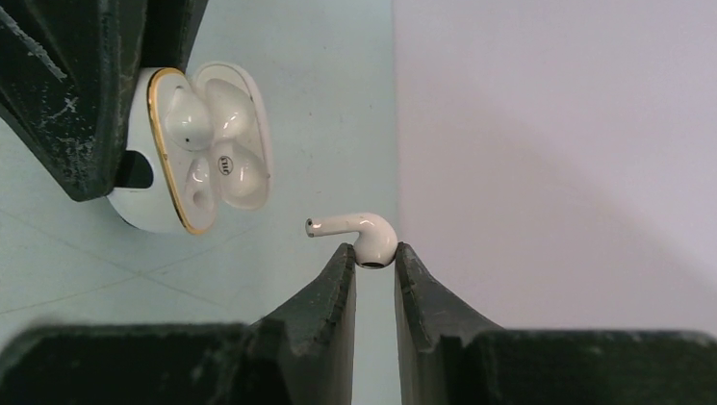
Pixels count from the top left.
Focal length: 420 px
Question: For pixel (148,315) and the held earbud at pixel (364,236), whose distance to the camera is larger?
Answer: That would be pixel (148,315).

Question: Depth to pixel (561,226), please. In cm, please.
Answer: Pixel (561,226) sits about 64.4 cm away.

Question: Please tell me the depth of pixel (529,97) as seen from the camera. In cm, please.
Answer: That's 64.9 cm.

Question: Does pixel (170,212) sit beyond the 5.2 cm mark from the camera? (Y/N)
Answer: Y.

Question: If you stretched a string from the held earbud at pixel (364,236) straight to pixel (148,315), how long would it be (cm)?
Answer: Somewhere around 30.8 cm.

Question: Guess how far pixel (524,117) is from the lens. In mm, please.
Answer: Depth: 656 mm.

